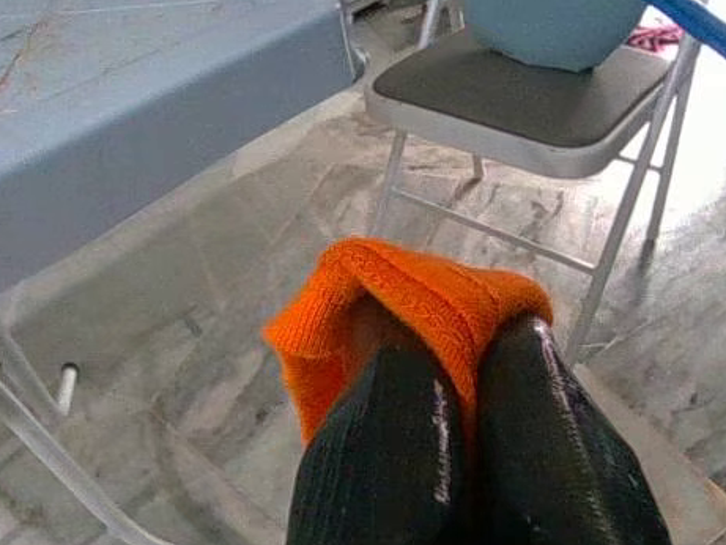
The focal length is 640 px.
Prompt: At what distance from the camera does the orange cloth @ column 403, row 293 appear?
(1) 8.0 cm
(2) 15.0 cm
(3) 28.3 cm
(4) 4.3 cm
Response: (1)

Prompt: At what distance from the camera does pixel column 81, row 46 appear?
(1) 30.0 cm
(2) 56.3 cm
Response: (1)

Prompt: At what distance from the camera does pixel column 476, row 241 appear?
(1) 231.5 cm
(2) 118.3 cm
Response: (2)

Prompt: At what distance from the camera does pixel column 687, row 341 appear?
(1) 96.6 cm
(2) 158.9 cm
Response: (1)

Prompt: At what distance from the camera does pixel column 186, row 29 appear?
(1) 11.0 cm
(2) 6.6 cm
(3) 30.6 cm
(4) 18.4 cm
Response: (3)

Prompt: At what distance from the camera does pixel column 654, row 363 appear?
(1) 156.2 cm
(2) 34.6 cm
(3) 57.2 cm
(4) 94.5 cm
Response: (4)

